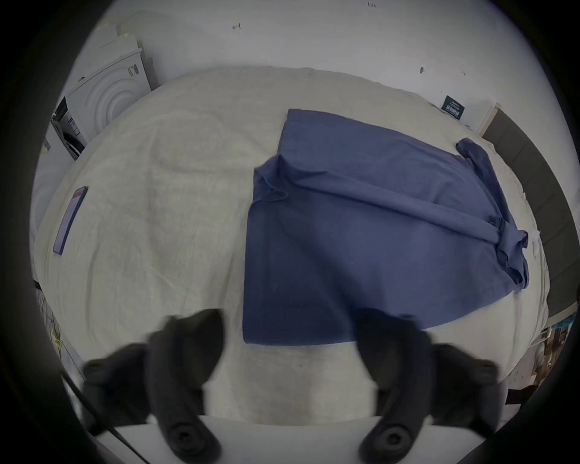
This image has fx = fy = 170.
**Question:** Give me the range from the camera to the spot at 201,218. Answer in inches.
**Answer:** Depth: 6.2in.

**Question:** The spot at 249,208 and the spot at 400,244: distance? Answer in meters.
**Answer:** ~0.157m

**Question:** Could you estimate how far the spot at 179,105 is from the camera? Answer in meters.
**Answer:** About 0.295m.

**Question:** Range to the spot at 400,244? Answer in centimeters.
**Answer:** Maybe 15.3cm.

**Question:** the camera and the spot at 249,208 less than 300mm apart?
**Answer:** Yes.

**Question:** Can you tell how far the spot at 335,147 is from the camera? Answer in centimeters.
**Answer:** I'd estimate 21.0cm.

